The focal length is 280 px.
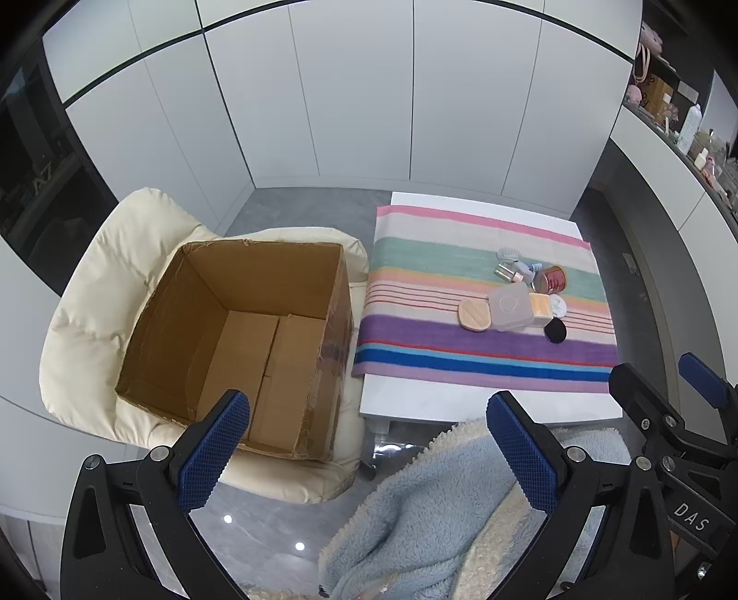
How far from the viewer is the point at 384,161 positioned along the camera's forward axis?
47.96 inches

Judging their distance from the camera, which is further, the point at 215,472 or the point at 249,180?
the point at 249,180

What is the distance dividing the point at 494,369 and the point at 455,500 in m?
0.252

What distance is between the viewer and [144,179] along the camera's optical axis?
0.708 meters

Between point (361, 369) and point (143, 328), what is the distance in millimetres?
372

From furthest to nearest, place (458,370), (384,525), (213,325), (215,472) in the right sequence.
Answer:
1. (213,325)
2. (458,370)
3. (384,525)
4. (215,472)

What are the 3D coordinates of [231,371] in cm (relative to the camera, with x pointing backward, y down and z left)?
(-51.1, 11.8, 27.1)

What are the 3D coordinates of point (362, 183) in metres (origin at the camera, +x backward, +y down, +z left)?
(-1.356, -0.666, 0.024)

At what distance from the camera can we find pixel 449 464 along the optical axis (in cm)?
30.5

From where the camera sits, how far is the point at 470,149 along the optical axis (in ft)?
3.462

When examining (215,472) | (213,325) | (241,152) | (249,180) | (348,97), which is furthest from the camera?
(249,180)

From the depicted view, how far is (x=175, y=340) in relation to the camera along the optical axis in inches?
16.61

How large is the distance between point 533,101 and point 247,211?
1.492 m

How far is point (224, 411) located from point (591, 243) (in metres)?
1.728

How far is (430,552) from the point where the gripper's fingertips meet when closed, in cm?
26.3

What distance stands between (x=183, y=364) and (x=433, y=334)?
1.538ft

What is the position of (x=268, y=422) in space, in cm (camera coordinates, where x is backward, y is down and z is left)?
(-45.7, 19.5, 17.6)

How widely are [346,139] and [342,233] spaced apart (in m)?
0.878

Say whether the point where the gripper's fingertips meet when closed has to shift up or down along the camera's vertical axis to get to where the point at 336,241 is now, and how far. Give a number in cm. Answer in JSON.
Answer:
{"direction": "up", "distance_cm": 17.2}

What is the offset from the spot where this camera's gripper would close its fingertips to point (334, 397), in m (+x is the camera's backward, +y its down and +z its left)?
(-0.272, 0.090, 0.048)

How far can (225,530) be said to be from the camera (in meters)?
0.660

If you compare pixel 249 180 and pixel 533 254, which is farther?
pixel 249 180

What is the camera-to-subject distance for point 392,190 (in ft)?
4.474

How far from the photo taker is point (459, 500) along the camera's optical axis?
268 mm

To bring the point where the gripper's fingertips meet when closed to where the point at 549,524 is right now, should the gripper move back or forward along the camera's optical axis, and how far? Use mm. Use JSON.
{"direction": "back", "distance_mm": 90}

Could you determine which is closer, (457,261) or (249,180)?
(457,261)

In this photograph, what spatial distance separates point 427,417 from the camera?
1.399 ft
